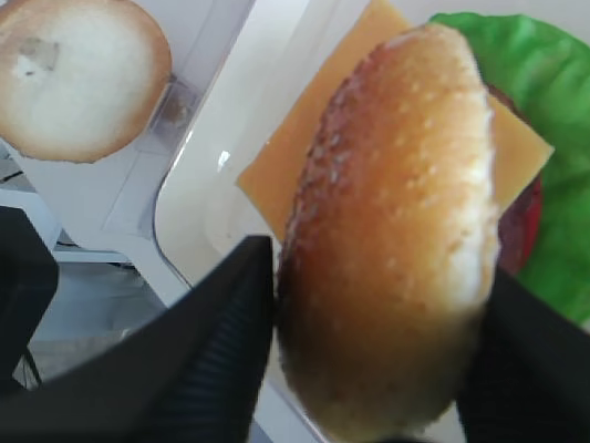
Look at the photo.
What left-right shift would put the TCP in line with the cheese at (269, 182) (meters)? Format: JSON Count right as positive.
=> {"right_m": -0.032}
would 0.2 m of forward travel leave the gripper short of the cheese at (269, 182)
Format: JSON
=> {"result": false}
